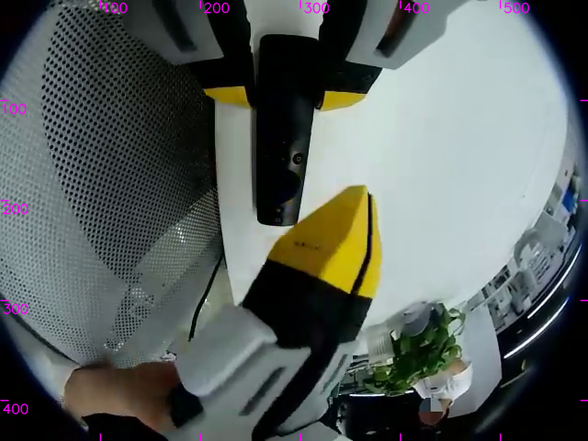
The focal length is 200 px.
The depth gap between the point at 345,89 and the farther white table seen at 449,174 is 7.6 cm.
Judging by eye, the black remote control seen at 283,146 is 12.0 cm from the camera.
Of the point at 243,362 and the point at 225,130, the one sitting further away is the point at 225,130.
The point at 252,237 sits 20.5 cm from the camera.
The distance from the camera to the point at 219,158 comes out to 14.8 cm.
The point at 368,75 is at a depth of 6.2 cm.
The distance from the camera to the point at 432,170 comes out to 15.1 cm.
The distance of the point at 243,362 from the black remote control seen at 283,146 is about 11.4 cm.
